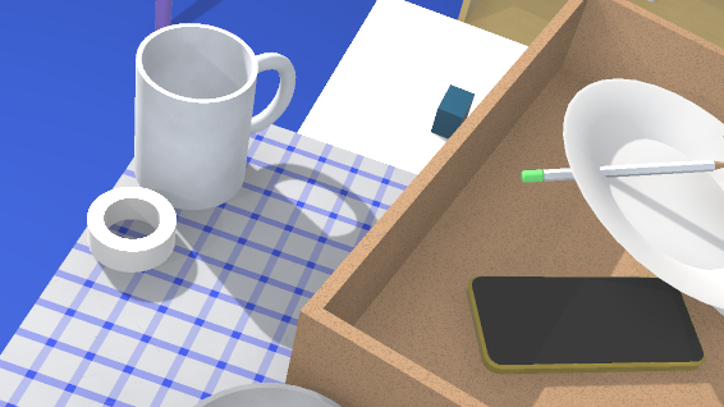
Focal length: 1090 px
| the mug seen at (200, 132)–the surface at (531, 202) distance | 0.23 m. |
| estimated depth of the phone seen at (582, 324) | 0.65 m. |
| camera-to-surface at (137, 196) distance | 0.65 m. |
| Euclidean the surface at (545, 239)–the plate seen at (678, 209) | 0.09 m. |
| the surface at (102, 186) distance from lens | 1.76 m. |
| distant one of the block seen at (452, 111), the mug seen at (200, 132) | The block. |
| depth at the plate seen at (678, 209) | 0.69 m. |
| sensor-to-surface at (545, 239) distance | 0.71 m. |
